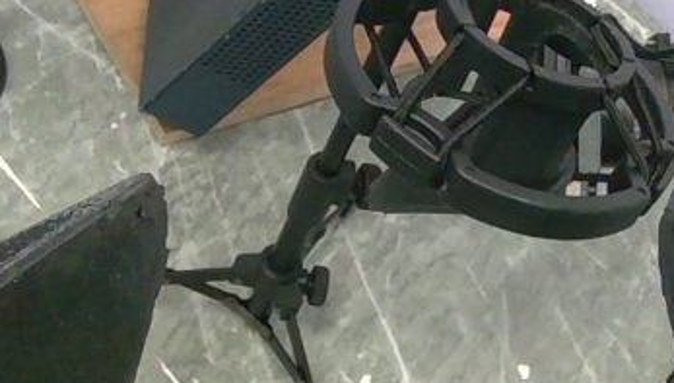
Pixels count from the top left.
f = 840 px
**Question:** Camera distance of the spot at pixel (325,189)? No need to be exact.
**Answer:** 39 cm

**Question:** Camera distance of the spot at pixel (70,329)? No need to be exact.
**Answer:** 12 cm

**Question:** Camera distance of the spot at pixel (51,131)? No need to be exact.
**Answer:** 54 cm

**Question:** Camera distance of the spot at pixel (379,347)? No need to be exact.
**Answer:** 52 cm

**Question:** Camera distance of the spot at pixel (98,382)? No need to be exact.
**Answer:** 13 cm

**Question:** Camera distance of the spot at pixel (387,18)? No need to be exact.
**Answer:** 22 cm

